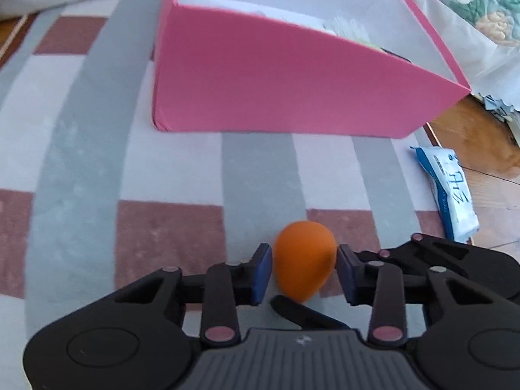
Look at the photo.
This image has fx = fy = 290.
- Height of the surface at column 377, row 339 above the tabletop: 12cm
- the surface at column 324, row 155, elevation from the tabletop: 0cm
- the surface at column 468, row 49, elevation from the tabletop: 12cm
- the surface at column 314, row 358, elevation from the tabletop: 12cm
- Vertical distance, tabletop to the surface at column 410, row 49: 8cm
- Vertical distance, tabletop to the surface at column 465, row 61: 10cm
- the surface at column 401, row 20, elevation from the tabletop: 9cm
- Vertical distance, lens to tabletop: 18cm
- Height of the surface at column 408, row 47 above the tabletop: 8cm
